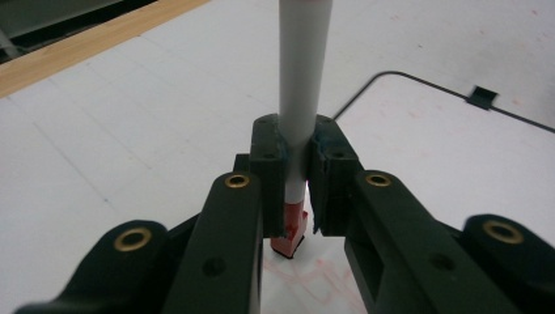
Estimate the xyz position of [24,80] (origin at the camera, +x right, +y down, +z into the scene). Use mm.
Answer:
(-238, -72, 265)

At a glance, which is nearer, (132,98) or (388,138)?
(388,138)

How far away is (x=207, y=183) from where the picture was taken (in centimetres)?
16.8

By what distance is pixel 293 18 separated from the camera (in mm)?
68

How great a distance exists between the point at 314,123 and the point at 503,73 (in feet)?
0.733

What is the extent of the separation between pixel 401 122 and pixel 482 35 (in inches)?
6.33

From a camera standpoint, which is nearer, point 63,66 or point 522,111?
point 522,111

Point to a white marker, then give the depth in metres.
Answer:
[301, 84], 0.081 metres

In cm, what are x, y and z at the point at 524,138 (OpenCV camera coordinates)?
(15.9, -1.2, 18.0)

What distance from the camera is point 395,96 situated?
20.8 cm

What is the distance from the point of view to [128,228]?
6.3 centimetres

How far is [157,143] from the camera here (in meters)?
0.190

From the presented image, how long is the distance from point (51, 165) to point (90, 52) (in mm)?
172

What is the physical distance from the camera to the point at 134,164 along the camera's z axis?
17.9cm

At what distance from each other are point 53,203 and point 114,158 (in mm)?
41

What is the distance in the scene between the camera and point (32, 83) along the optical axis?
23.9 cm

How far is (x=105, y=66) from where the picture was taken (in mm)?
251
